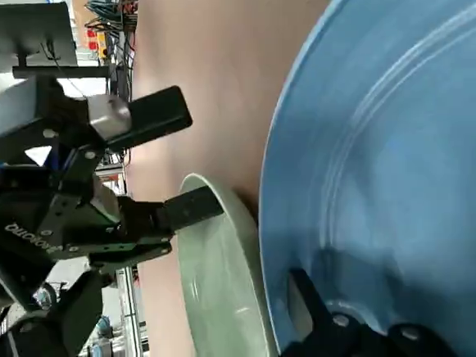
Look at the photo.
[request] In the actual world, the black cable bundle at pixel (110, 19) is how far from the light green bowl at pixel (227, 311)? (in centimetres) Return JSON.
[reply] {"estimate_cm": 64.3}
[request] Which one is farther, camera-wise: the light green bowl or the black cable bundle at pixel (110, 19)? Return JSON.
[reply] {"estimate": "black cable bundle"}
